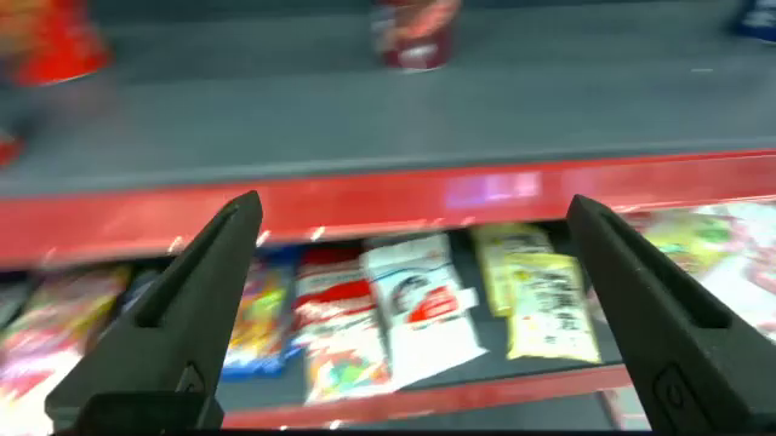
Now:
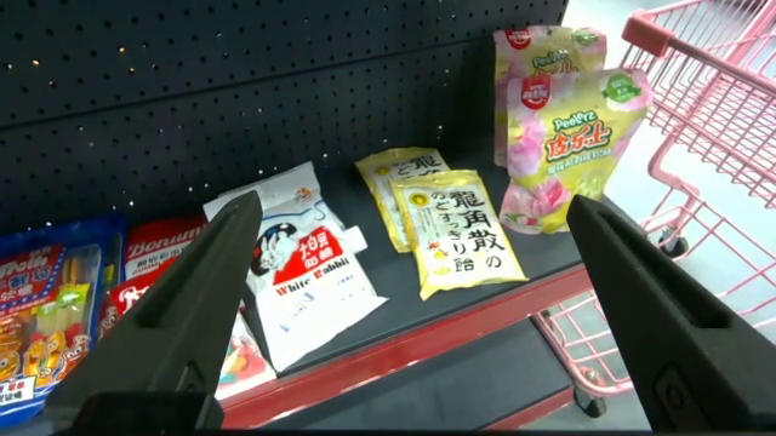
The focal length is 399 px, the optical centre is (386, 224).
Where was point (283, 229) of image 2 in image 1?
[417, 281]
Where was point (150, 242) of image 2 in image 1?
[320, 265]
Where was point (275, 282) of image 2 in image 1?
[406, 321]
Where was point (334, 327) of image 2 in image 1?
[442, 363]
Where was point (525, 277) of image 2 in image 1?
[599, 360]
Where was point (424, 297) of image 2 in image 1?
[510, 358]
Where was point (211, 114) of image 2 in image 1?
hidden
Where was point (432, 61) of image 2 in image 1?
hidden
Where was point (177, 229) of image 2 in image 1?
[337, 259]
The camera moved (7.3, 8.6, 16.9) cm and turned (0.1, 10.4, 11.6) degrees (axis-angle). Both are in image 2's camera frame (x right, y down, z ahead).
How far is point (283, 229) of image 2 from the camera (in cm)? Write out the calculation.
Same point in image 1: (417, 281)
Lens distortion: small
With the camera's turn undone = (417, 281) rotated by (-0.1, -10.4, -11.6) degrees = (356, 282)
Disparity in x = 356 − 283 = 73 px
Pixels from centre = 356 − 386 = -30 px
Depth = (focal length × move right − pixels from centre × move ahead) ÷ disparity = (399 × 7.3 − (-30) × 16.9) ÷ 73 = (2912.7 − (-507)) ÷ 73 = 3419.7 ÷ 73 = 46.8 cm
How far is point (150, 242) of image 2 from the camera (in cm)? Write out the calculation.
Same point in image 1: (320, 265)
Lens distortion: small
With the camera's turn undone = (320, 265) rotated by (-0.1, -10.4, -11.6) degrees = (253, 288)
Disparity in x = 253 − 150 = 103 px
Pixels from centre = 253 − 386 = -133 px
Depth = (focal length × move right − pixels from centre × move ahead) ÷ disparity = (399 × 7.3 − (-133) × 16.9) ÷ 103 = (2912.7 − (-2247.7)) ÷ 103 = 5160.4 ÷ 103 = 50.1 cm
